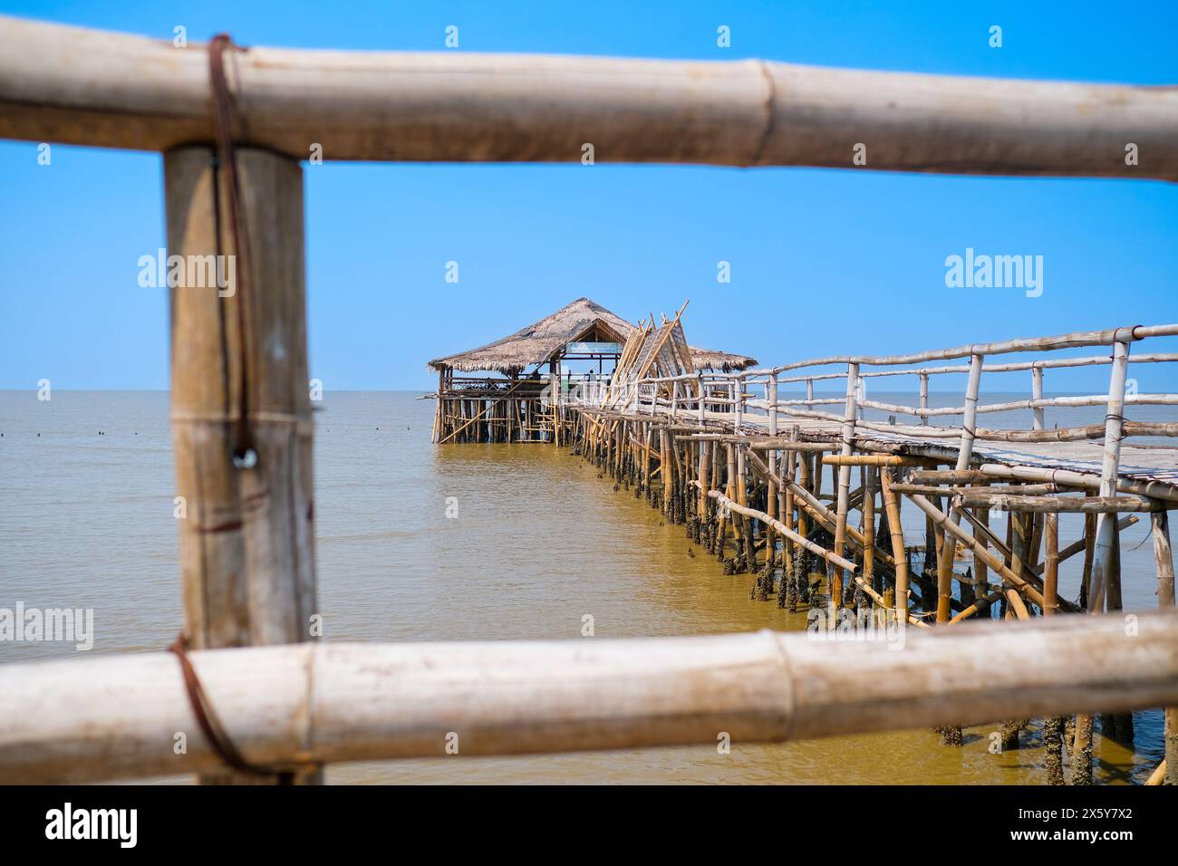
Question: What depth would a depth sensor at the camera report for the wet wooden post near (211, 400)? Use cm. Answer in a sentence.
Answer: The camera is separated from the wet wooden post near (211, 400) by 64.9 centimeters.

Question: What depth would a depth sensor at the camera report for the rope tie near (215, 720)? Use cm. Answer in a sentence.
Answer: The camera is separated from the rope tie near (215, 720) by 61.1 centimeters.

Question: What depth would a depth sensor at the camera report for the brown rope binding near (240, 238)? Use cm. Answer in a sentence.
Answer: The camera is separated from the brown rope binding near (240, 238) by 64.5 centimeters.

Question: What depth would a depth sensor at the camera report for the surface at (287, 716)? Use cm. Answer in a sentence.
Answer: The camera is separated from the surface at (287, 716) by 61.4 centimeters.

